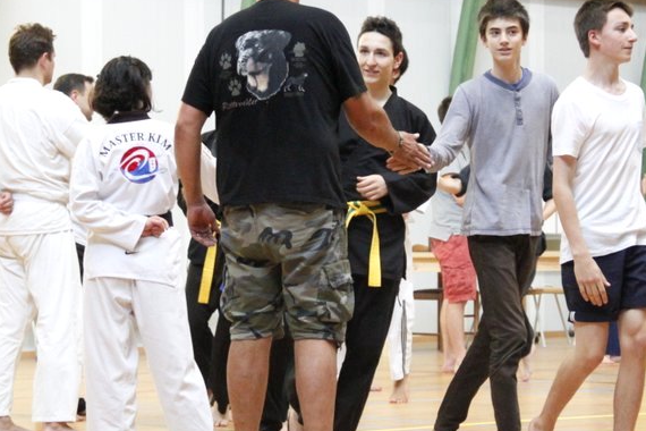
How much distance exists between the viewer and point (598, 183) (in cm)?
547

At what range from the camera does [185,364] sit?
584cm

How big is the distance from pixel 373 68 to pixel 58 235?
1836mm

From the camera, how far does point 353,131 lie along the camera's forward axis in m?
6.11

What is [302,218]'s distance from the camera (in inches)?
199

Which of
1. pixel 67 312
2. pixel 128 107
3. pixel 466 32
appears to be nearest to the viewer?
pixel 128 107

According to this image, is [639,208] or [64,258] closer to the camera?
[639,208]

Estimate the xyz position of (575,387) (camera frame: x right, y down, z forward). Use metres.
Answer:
(0.85, 0.58, 5.47)

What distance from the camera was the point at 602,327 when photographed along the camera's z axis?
5.40 m

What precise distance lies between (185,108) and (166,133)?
838mm

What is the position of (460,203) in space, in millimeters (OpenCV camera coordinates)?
(916, -79, 10835)

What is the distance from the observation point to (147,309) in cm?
588

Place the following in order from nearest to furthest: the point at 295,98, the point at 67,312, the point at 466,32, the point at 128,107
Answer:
the point at 295,98
the point at 128,107
the point at 67,312
the point at 466,32

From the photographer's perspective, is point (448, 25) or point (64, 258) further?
point (448, 25)

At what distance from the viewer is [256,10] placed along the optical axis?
5.20 m

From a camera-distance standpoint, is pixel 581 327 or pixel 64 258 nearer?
pixel 581 327

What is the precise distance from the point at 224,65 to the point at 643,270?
60.4 inches

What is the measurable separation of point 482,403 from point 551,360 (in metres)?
4.26

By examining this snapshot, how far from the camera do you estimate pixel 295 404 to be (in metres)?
6.40

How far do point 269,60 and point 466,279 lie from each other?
594cm

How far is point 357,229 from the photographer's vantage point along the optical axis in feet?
20.0

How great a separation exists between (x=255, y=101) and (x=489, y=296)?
1.27 meters

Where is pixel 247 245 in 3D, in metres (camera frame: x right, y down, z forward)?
(-0.23, 0.09, 5.10)
